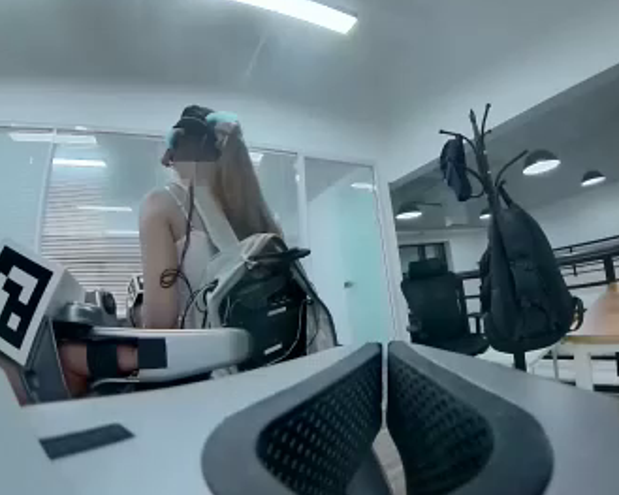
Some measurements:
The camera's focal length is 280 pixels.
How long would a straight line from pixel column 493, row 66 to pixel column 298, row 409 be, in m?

2.80 meters

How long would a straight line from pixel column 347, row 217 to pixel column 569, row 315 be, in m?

2.69 meters

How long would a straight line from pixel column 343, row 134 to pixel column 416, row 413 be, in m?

3.27 meters

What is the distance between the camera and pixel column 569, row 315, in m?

0.70 meters

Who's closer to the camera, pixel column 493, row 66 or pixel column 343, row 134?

pixel column 493, row 66

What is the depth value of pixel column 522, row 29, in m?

1.46 meters

